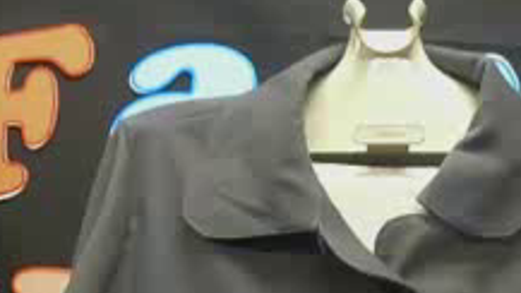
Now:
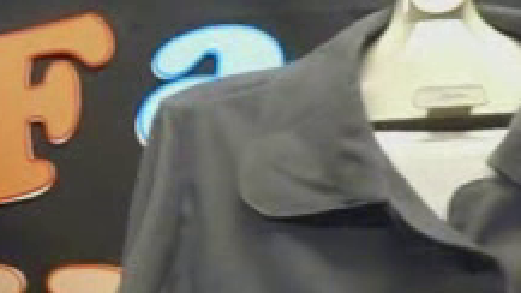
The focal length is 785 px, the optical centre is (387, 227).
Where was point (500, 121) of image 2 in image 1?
[434, 160]
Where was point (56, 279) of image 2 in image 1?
[21, 280]
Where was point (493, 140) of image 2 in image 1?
[425, 178]
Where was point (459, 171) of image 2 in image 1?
[390, 206]
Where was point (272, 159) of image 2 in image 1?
[215, 184]
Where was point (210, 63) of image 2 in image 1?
[185, 80]
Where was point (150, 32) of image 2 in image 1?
[129, 45]
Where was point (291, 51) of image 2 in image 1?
[260, 74]
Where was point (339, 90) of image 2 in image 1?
[284, 121]
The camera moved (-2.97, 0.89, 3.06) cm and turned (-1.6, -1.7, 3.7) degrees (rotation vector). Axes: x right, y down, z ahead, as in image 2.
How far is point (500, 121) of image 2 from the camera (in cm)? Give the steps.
Same point in image 1: (434, 160)
Lens distortion: too large to triangulate
Depth ≈ 52.5 cm
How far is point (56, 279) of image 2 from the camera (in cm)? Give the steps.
Same point in image 1: (21, 280)
Lens distortion: too large to triangulate
Depth ≈ 113.1 cm
